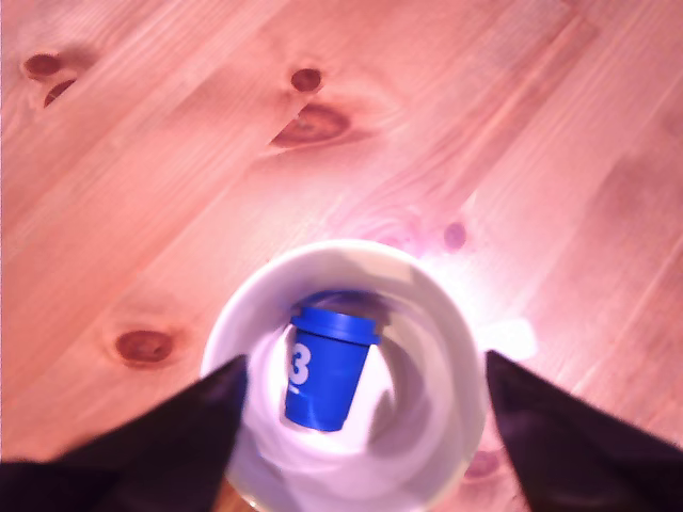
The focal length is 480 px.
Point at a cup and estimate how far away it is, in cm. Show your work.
Pixel: (333, 341)
Opposite edges: (314, 428), (339, 313)
Size in pixels = √((339 − 314)² + (428 − 313)²) = 118 px
True size ≈ 4.6 cm
Distance = focal length × true size ÷ size in pixels = 480 × 4.6 ÷ 118 = 18.7 cm
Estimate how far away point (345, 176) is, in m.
0.24
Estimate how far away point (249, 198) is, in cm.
23.1
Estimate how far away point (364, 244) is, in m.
0.15
